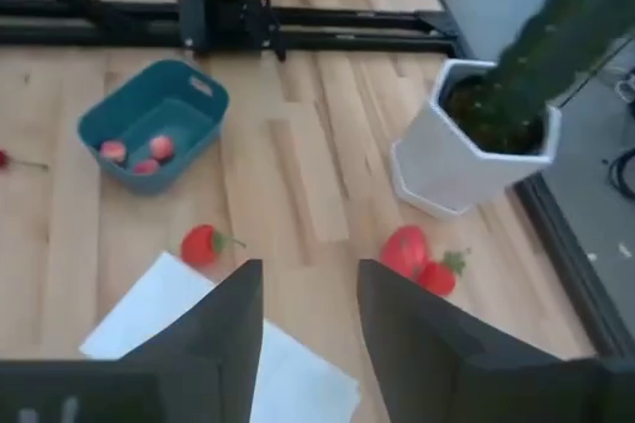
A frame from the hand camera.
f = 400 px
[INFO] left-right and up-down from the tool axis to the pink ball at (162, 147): Left 142 mm; down 44 mm
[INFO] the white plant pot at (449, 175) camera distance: 423 mm
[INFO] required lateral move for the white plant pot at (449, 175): Right
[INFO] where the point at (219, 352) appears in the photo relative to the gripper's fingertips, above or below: Below
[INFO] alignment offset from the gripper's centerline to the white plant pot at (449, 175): Right 169 mm; down 66 mm
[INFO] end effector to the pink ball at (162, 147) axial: 349 mm
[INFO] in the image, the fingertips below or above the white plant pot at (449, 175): Below
